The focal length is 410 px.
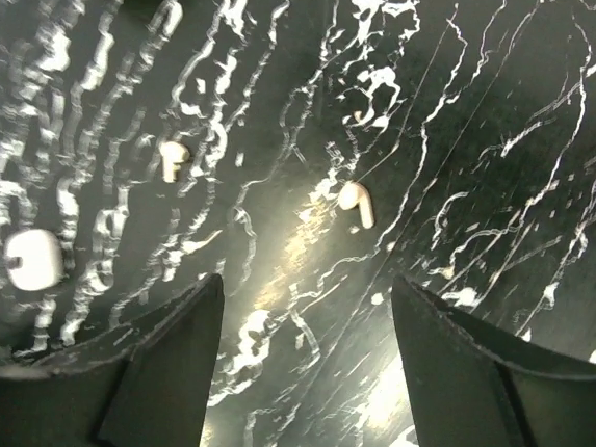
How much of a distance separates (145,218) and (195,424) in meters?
0.257

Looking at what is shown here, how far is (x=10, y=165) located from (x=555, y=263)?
473mm

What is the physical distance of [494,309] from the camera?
244 millimetres

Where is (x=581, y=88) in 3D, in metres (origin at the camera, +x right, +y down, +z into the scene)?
(0.163, -0.077, 0.228)

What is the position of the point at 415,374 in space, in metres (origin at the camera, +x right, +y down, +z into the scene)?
(0.033, 0.043, 0.113)

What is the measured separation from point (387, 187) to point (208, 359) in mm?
179

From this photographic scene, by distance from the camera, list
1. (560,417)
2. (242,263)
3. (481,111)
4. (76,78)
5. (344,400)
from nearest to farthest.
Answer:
(560,417), (481,111), (344,400), (242,263), (76,78)

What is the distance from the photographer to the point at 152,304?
0.341 meters

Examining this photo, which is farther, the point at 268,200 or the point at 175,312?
the point at 268,200

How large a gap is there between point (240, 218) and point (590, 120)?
23.3cm

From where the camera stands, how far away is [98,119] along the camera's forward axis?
1.190ft

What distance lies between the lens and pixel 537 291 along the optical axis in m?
0.236

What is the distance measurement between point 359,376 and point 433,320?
0.652ft

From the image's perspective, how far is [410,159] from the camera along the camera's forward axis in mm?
263

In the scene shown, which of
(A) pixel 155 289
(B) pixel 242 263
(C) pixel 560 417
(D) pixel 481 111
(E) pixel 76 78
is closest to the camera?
(C) pixel 560 417

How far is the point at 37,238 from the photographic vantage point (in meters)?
0.365

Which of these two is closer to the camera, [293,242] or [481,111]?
[481,111]

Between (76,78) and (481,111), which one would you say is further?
(76,78)

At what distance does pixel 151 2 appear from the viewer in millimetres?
341

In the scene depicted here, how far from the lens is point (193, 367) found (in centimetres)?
11.3

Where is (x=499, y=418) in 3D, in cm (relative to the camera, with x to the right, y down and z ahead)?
(3.1, 3.0, 6.2)

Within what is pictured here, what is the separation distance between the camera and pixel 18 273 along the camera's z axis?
1.204 ft

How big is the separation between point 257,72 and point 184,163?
0.092 m
